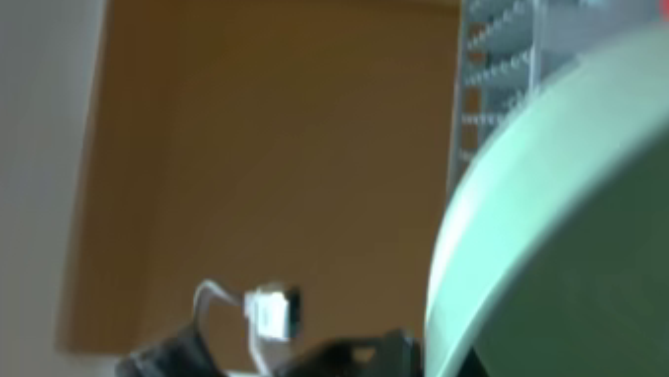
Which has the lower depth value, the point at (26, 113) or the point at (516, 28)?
The point at (516, 28) is in front.
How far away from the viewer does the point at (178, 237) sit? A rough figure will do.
117 cm from the camera.
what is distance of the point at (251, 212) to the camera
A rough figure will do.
Around 116 cm.
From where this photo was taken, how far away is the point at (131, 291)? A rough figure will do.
It's 118 cm away.
